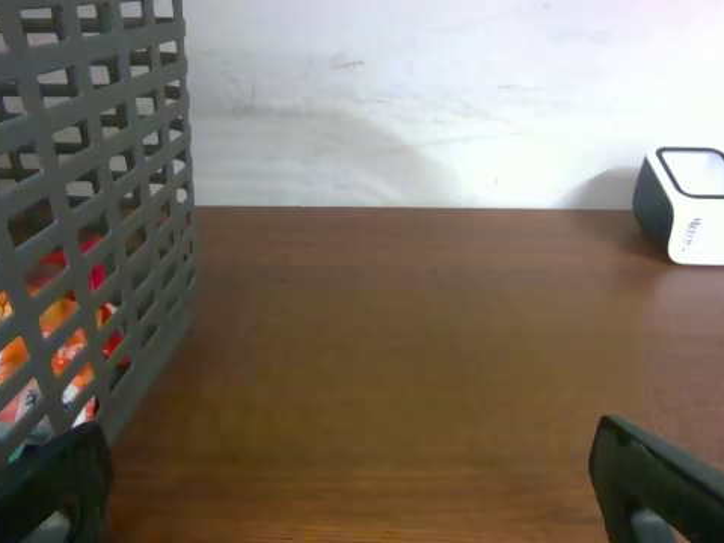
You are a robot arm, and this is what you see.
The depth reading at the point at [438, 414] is 330 mm.
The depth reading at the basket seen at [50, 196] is 205 mm.
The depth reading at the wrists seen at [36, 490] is 73 mm.
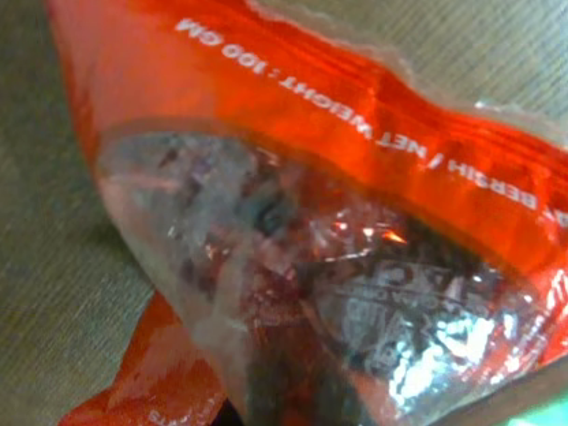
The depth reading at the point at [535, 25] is 95 mm.
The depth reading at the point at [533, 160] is 104 mm.
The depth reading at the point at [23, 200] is 124 mm.
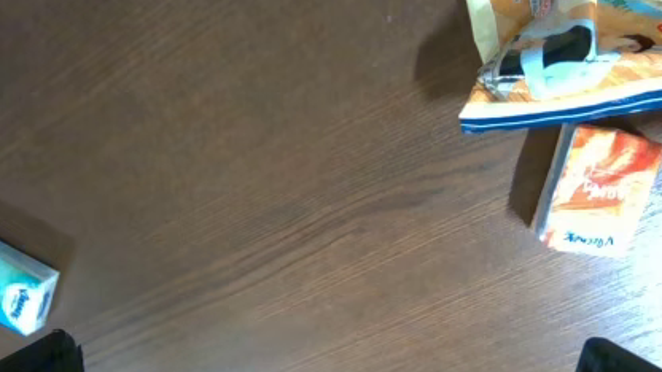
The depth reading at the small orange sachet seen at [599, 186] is 305 mm.
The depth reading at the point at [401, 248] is 360 mm.
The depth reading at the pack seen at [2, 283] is 386 mm.
